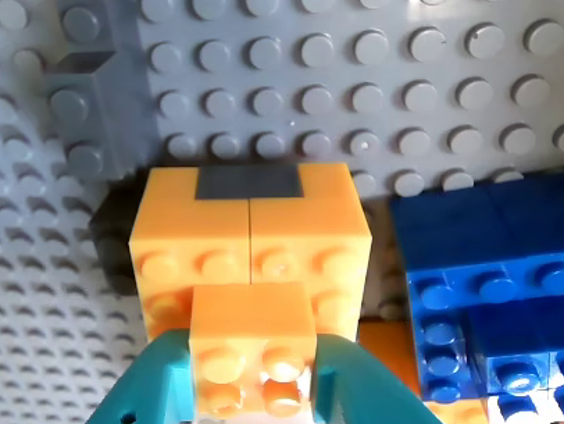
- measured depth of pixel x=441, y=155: 92 millimeters
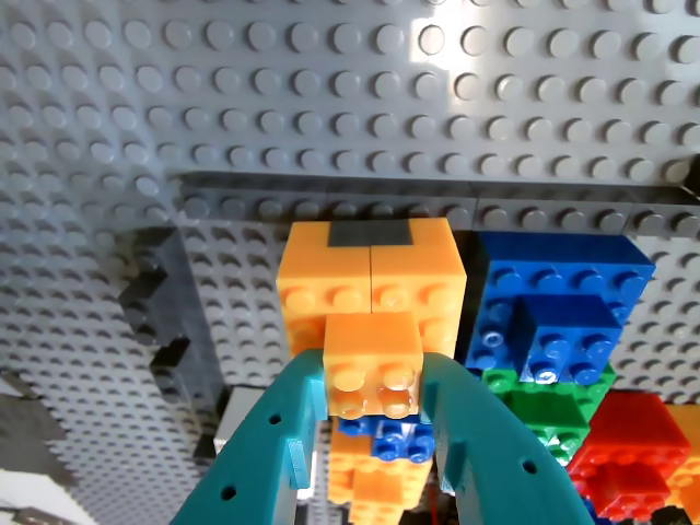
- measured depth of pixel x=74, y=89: 83 millimeters
